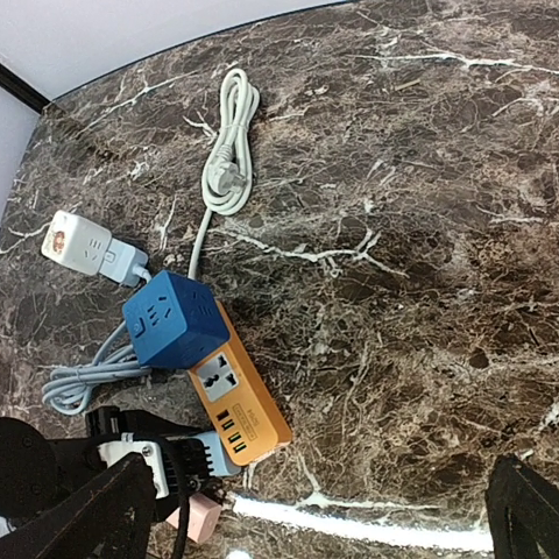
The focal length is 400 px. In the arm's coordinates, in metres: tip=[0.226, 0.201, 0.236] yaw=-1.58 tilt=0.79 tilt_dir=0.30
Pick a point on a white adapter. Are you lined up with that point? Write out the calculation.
White adapter: pixel (79, 243)
Where the gripper would land if lowered straight down: (406, 425)
Offset right in the image ≈ -0.326 m
Offset up in the image ≈ 0.172 m
Image right, in the arm's axes = (cos(yaw), sin(yaw)) = (cos(-1.58), sin(-1.58)) = (-0.009, -1.000)
Image up, in the arm's axes = (-sin(yaw), cos(yaw)) = (1.000, -0.009)
Move = offset right × image right + offset up × image up = -0.326 × (-0.009, -1.000) + 0.172 × (1.000, -0.009) = (0.175, 0.324) m
Goal = tip + move = (0.226, 0.201) + (0.175, 0.324) = (0.401, 0.525) m
Length of the move = √(0.175² + 0.324²) = 0.368 m
Lined up (within 0.02 m)? 0.368 ≥ 0.02, so no
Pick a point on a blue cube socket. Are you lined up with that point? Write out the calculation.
Blue cube socket: pixel (175, 318)
Where the gripper would land if lowered straight down: (406, 425)
Offset right in the image ≈ -0.159 m
Offset up in the image ≈ 0.080 m
Image right, in the arm's axes = (cos(yaw), sin(yaw)) = (cos(-1.58), sin(-1.58)) = (-0.009, -1.000)
Image up, in the arm's axes = (-sin(yaw), cos(yaw)) = (1.000, -0.009)
Move = offset right × image right + offset up × image up = -0.159 × (-0.009, -1.000) + 0.080 × (1.000, -0.009) = (0.081, 0.158) m
Goal = tip + move = (0.226, 0.201) + (0.081, 0.158) = (0.307, 0.359) m
Length of the move = √(0.081² + 0.158²) = 0.178 m
Lined up (within 0.02 m)? 0.178 ≥ 0.02, so no
